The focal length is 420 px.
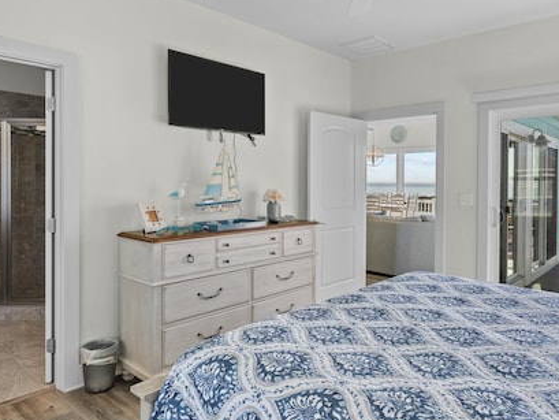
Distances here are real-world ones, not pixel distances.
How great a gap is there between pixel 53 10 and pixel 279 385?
8.33 feet

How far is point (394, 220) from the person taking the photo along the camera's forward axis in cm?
539

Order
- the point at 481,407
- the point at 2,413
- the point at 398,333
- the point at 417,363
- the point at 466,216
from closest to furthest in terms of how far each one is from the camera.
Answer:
the point at 481,407, the point at 417,363, the point at 398,333, the point at 2,413, the point at 466,216

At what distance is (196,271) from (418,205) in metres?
7.09

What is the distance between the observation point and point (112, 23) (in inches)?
111

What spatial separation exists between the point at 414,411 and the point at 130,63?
274 cm

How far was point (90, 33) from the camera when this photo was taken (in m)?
2.72

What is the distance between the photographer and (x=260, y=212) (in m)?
3.84

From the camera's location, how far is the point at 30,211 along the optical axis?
4417mm

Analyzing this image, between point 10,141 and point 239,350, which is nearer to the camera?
point 239,350

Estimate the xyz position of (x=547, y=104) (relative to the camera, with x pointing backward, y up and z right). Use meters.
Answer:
(-3.28, 0.86, 2.19)

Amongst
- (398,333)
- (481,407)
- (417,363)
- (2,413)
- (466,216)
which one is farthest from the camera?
(466,216)

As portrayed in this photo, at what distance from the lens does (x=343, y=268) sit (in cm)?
441

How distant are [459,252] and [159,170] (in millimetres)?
2724

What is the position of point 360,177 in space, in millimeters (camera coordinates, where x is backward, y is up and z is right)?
(-4533, 361, 882)

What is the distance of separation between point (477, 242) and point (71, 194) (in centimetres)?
324

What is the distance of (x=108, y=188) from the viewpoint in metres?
2.86

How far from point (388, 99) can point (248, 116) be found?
1622 millimetres

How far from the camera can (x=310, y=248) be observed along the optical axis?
11.8 feet

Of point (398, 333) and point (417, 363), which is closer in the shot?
point (417, 363)

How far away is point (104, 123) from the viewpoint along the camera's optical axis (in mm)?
2813

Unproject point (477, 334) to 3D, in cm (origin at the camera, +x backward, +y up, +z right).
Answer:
(-156, -46, 74)
